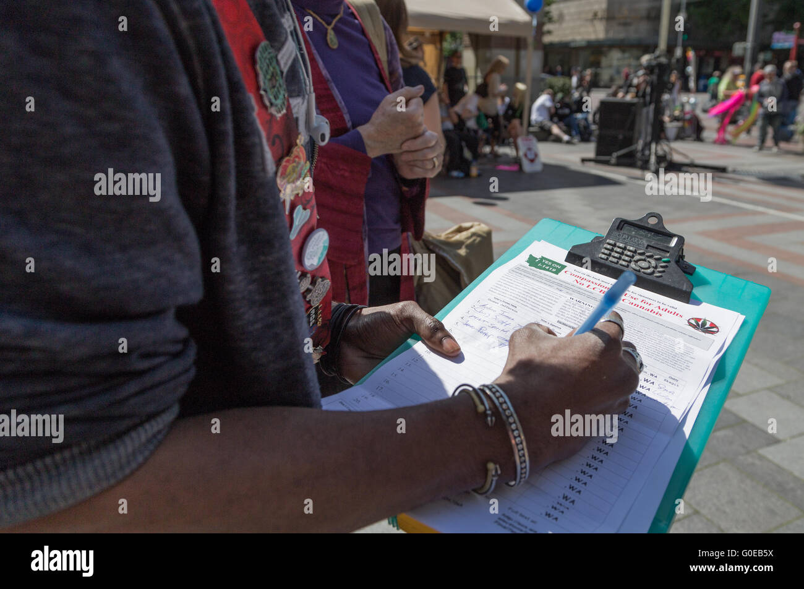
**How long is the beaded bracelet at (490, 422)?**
66 millimeters

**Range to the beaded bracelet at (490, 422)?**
482 millimeters

